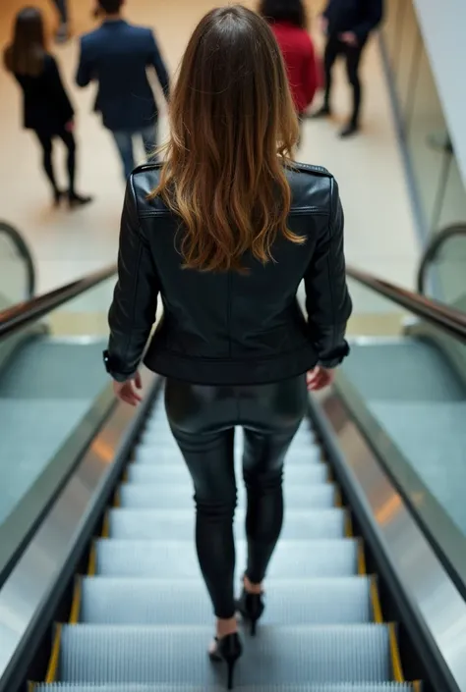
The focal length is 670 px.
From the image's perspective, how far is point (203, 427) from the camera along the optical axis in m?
1.49

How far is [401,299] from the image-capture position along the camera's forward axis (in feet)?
7.80

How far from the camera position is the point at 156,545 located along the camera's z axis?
2334 millimetres

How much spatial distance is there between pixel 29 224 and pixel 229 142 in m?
5.21

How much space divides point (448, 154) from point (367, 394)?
237cm

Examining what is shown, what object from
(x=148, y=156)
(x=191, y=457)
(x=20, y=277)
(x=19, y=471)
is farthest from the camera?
(x=20, y=277)

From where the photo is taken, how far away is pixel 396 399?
3.04 metres

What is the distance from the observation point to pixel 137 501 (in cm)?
282

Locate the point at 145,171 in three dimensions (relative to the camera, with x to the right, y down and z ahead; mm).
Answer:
(-162, -322, 1232)

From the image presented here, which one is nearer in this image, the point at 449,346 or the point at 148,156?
the point at 148,156

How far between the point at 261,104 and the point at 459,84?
86.9 inches

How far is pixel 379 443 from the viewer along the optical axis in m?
2.66

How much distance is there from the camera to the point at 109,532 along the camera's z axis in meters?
2.53

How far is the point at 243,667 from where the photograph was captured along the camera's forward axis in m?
1.83

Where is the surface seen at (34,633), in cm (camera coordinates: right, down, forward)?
(-51, 74, 172)

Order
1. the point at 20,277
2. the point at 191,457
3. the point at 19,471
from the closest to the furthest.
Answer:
1. the point at 191,457
2. the point at 19,471
3. the point at 20,277

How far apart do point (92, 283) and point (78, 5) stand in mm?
8249

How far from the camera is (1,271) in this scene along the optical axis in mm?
4398

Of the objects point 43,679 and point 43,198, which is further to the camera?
point 43,198

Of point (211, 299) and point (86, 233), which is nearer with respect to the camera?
point (211, 299)

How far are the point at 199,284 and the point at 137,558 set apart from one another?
1.35m

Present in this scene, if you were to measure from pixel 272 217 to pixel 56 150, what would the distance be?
6096 mm

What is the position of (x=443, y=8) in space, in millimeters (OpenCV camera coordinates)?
(997, -1599, 3164)
